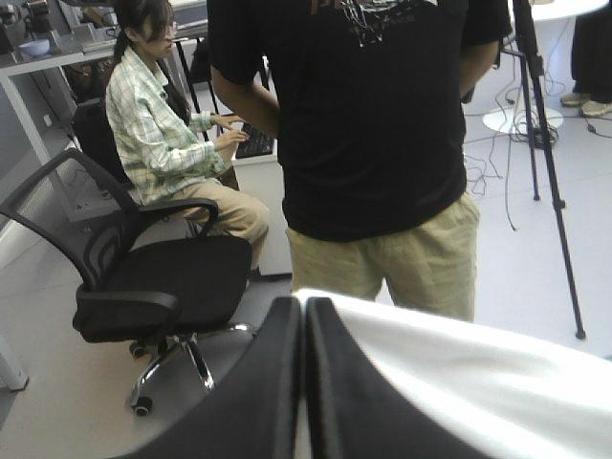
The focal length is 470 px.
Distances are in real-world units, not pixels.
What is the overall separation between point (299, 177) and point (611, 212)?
2.055m

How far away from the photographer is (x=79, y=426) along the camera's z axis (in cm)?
180.2

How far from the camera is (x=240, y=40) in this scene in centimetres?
80.0

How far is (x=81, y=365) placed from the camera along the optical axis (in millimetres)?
2076

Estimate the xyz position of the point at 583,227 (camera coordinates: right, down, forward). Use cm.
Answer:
(132.8, 10.0, 225.4)

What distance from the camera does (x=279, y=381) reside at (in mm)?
79

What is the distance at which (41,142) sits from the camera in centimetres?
302.1

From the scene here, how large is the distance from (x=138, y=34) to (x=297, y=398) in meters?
1.916

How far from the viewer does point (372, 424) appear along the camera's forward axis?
66mm

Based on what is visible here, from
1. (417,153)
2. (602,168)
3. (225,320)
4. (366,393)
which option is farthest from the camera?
(602,168)

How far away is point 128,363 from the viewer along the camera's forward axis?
2.036 metres

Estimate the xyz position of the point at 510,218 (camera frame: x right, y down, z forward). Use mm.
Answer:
(1050, 64, 2404)

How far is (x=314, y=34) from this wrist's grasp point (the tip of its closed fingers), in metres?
0.670

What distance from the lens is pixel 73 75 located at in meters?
3.420

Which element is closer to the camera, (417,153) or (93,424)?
(417,153)

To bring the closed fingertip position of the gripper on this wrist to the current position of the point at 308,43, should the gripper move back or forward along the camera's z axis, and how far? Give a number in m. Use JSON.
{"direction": "forward", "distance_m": 0.612}

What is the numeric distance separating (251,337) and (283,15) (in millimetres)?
1607

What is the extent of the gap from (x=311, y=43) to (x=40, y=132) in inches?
116.39

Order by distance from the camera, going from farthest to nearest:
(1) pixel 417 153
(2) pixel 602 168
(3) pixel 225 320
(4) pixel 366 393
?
(2) pixel 602 168, (3) pixel 225 320, (1) pixel 417 153, (4) pixel 366 393

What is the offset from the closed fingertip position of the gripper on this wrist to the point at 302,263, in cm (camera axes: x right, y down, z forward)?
(-0.1, 9.8, 94.0)

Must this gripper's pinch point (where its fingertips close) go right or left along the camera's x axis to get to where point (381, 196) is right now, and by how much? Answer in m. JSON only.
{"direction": "right", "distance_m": 0.147}

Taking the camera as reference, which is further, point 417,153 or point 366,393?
point 417,153

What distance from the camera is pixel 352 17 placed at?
27.87 inches

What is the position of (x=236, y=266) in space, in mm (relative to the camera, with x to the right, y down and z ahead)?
(-236, 219, 1706)

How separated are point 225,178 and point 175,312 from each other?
0.769 m

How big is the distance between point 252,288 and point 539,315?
128.1 centimetres

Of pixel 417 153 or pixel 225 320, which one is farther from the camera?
pixel 225 320
